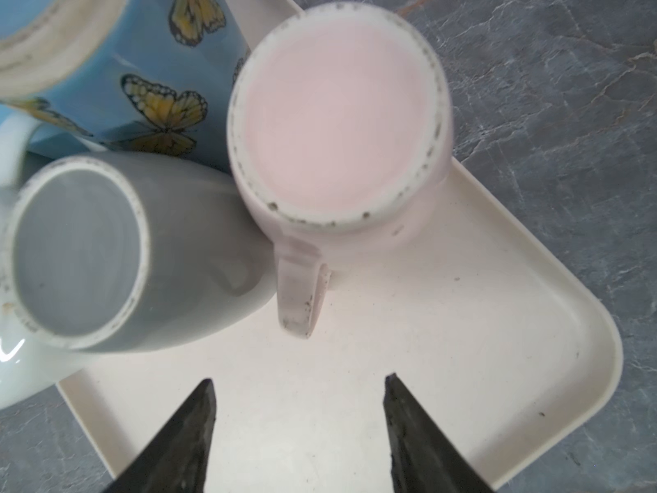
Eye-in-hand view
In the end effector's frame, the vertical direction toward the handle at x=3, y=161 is up.
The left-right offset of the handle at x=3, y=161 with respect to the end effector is 12.4 cm left.
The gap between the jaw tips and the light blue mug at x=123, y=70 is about 11.0 cm.
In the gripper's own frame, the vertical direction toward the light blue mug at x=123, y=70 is up.
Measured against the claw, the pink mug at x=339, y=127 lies right.
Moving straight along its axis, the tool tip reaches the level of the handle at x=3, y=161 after 5.4 cm.
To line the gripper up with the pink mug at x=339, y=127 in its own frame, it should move 1.0 cm right and 8.0 cm up.
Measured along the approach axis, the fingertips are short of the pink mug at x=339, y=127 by 0.9 cm.
